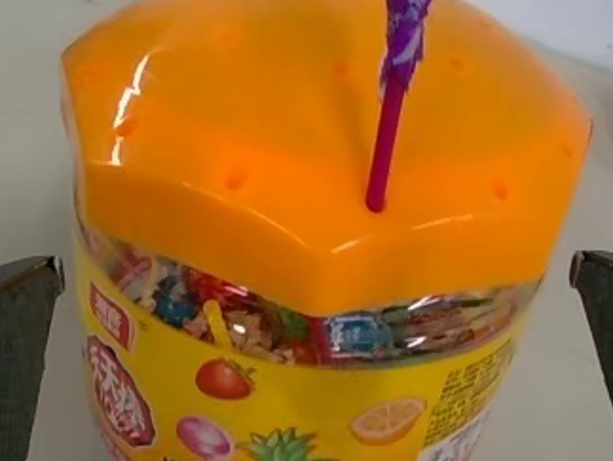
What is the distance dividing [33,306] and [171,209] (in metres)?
0.077

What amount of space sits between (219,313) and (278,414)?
0.033 m

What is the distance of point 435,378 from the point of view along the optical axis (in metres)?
0.192

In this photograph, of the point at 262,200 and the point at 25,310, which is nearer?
the point at 25,310

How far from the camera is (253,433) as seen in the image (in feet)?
0.653

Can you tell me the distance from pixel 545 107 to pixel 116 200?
0.105m

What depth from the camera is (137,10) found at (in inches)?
8.17

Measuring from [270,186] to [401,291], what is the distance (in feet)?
0.122

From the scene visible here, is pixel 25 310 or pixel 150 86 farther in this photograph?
pixel 150 86

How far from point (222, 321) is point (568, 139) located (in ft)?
0.311

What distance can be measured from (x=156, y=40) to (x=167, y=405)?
0.097 meters

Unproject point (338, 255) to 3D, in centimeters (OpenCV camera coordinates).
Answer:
(0.7, 0.5, 15.6)

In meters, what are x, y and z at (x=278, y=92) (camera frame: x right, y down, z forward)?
(-0.007, -0.031, 0.170)

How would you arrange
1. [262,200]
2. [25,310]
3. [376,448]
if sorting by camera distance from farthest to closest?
[376,448] > [262,200] > [25,310]

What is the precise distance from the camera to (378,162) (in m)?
0.151

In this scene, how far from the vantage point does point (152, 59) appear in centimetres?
18.3

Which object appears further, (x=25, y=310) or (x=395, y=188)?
(x=395, y=188)

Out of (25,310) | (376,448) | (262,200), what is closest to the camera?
(25,310)

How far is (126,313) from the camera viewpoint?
19.5 cm

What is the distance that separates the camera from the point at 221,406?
19.5 cm

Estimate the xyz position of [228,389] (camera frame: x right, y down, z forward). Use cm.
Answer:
(-2.0, 4.1, 19.1)

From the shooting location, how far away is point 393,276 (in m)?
0.162

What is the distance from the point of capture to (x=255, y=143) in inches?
6.38
